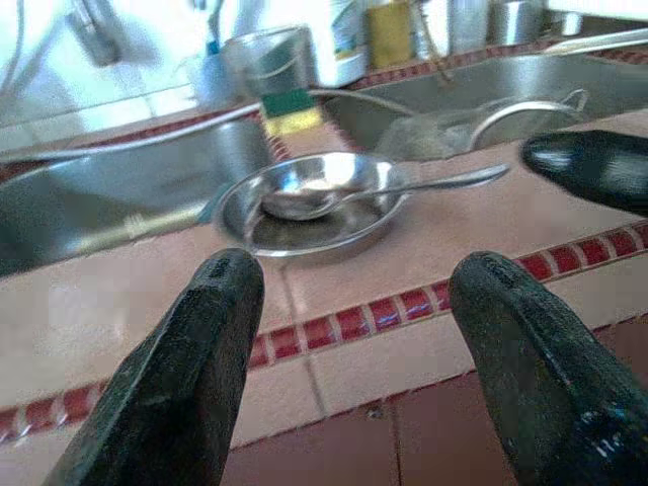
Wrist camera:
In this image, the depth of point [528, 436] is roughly seven centimetres.
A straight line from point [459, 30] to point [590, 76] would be twenty-one centimetres long.
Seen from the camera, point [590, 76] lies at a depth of sixty centimetres.
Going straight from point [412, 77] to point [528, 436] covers sixty-seven centimetres.
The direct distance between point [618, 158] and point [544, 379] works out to fourteen centimetres.
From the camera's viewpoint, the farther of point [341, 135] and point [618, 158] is point [341, 135].
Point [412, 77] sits sixty-six centimetres from the camera.
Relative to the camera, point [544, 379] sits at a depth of seven centimetres.
